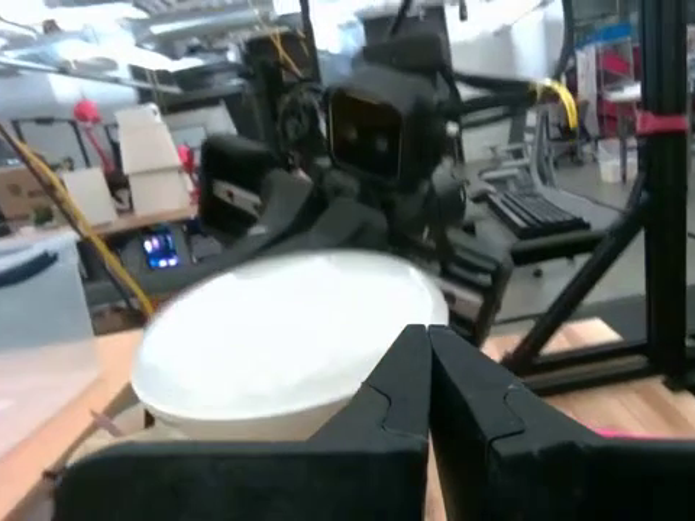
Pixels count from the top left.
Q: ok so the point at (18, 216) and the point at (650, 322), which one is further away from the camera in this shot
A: the point at (18, 216)
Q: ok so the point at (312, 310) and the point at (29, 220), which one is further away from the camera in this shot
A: the point at (29, 220)
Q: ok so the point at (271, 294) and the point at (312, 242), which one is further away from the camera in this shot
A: the point at (312, 242)
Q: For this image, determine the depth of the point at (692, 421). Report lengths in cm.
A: 46.6 centimetres
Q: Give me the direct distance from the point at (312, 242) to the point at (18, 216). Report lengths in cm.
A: 243.3 centimetres
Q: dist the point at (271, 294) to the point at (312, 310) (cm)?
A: 2.0 centimetres
